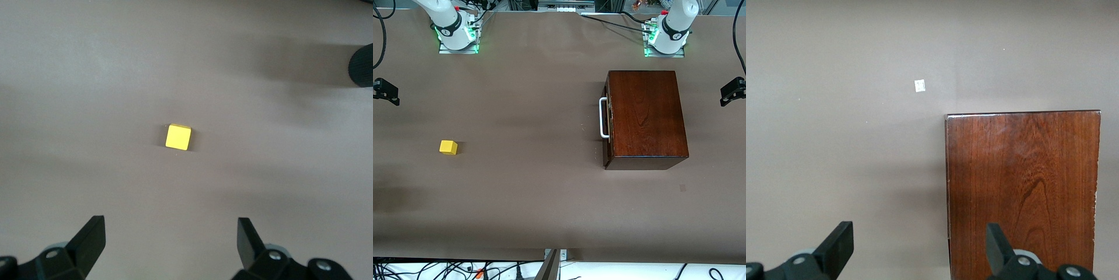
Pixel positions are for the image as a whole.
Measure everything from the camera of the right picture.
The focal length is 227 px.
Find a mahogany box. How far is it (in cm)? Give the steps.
Position in the image: (1023, 193)
Edge pixels: (946, 194), (1095, 194)
Span in pixels = 1095 - 946 = 149 px
Physical span ≈ 25.9 cm
Depth = focal length * physical span / span in pixels = 227 * 25.9 / 149 = 39.5 cm
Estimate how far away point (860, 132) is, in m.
0.585
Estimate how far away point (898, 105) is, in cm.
57.6
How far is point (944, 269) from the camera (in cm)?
62.5
